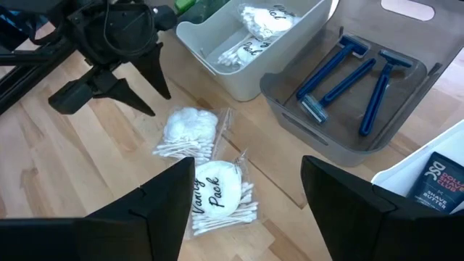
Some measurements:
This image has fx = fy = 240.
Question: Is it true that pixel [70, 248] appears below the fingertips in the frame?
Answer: yes

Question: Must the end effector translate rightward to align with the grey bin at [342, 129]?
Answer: yes

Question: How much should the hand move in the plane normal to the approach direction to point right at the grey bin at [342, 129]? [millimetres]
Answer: 128 millimetres right, 48 millimetres down

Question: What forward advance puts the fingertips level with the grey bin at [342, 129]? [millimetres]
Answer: 180 millimetres

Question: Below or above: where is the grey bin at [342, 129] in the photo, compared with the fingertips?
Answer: above

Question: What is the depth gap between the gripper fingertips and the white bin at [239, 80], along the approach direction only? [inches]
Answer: 8.0 inches

